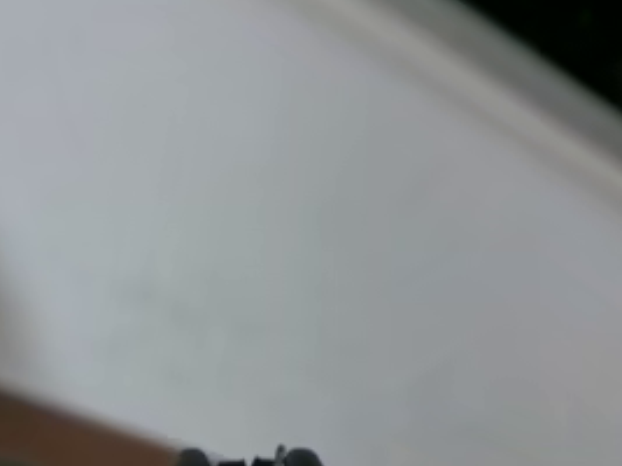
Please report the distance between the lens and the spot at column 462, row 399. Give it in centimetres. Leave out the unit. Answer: 55.4
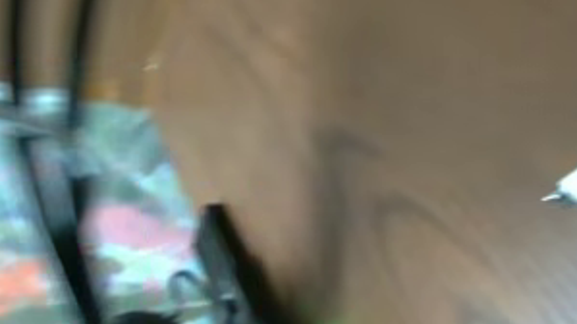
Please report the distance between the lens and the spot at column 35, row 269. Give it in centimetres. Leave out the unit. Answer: 114.8
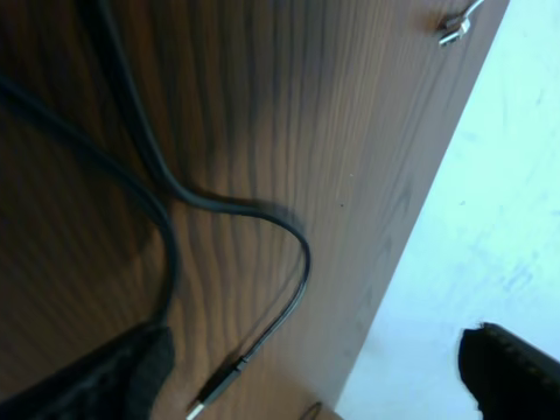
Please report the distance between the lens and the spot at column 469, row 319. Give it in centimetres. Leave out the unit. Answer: 54.7
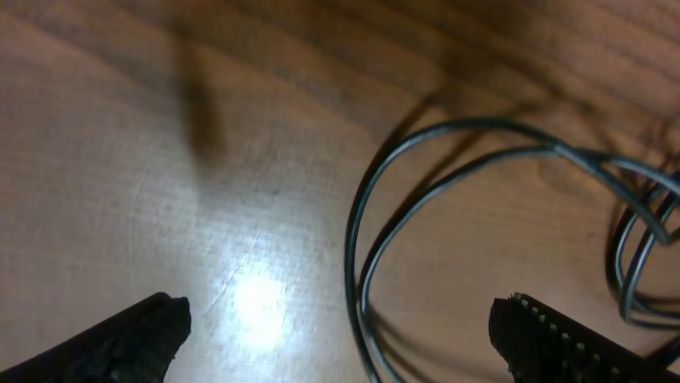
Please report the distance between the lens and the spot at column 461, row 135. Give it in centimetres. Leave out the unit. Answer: 14.3
